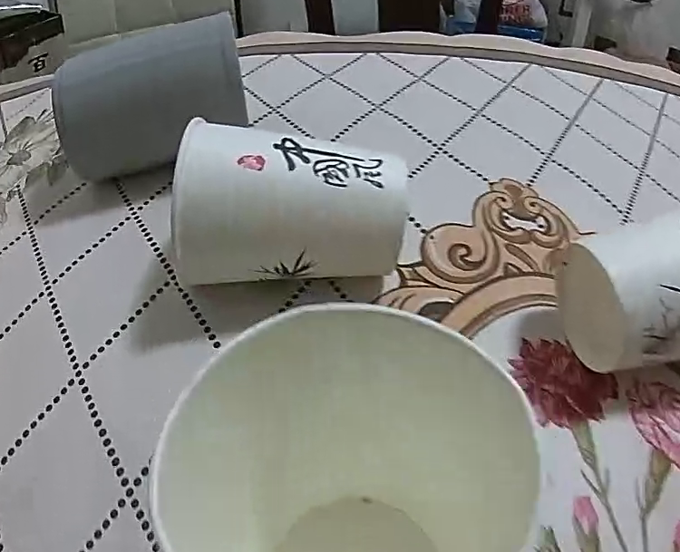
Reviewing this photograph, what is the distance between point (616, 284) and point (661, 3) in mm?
2528

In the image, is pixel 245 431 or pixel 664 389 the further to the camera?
pixel 664 389

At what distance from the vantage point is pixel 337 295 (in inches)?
9.77

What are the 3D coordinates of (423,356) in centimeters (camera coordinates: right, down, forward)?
(1.8, 1.8, 12.1)

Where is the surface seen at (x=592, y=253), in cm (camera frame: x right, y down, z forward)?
(9.3, -1.2, 19.5)

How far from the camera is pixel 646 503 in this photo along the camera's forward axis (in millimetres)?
174

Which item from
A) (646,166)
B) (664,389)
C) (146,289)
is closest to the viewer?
(664,389)

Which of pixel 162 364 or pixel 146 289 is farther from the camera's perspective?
pixel 146 289

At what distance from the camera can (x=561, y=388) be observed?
212mm

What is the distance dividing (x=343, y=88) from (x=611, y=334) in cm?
27.7

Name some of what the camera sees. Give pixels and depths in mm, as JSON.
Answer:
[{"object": "white paper cup", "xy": [344, 504], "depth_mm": 149}, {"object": "grey cup", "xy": [150, 96], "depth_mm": 279}]

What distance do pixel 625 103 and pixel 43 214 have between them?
437mm

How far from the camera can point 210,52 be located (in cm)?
27.8

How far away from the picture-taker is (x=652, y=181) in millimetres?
328

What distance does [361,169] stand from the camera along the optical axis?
0.220 meters

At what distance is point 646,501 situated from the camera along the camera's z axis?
174mm

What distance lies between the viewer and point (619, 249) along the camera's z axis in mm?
192

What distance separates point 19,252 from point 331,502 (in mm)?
239
